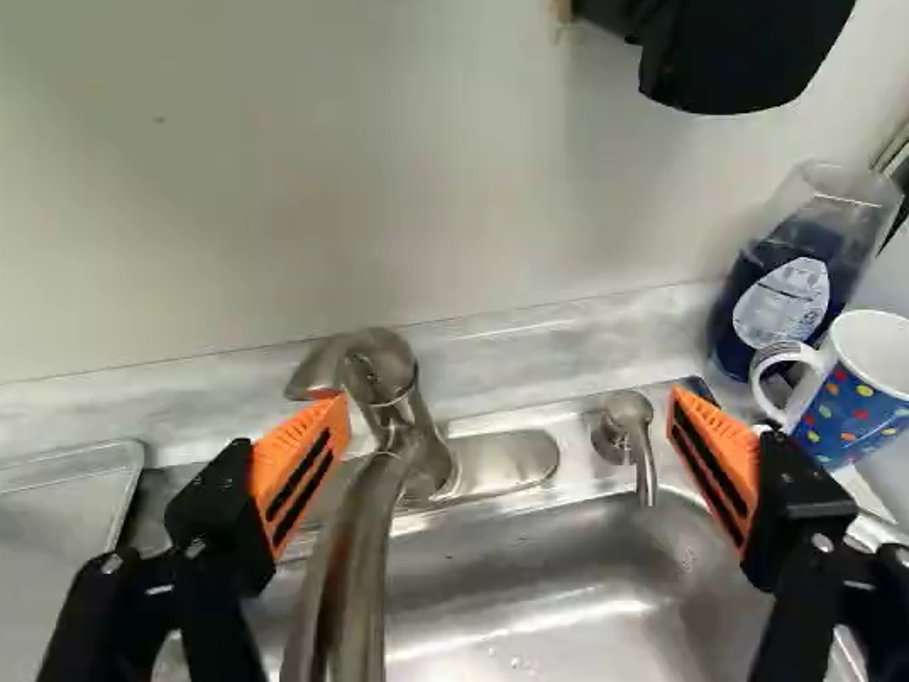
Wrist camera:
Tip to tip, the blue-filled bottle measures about 20.8 cm.
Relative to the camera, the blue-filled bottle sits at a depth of 31.5 cm.
